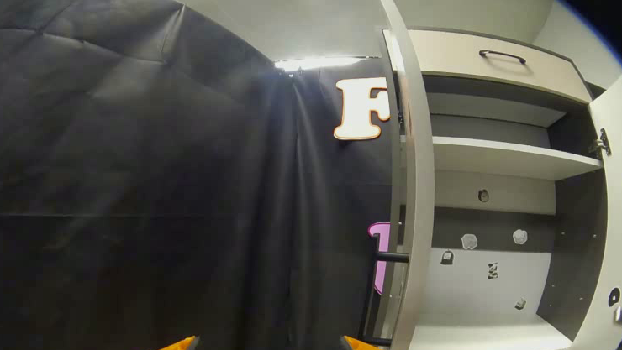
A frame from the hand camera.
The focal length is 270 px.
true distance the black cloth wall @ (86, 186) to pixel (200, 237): 322 millimetres
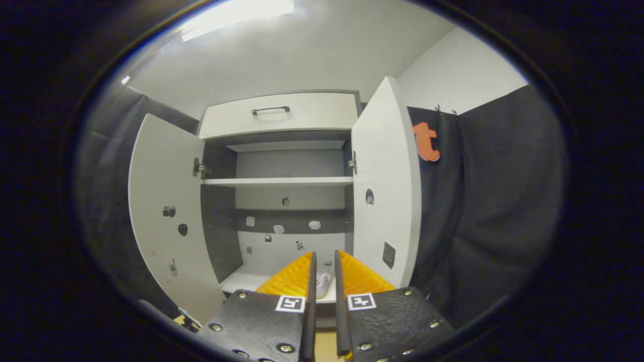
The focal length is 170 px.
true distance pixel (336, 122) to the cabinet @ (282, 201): 444 millimetres
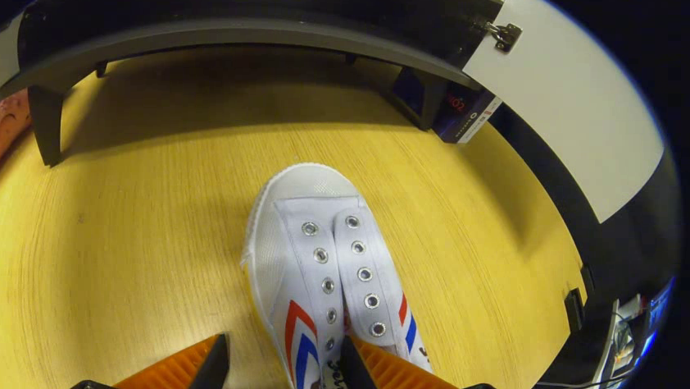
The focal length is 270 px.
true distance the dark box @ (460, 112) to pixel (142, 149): 401 millimetres
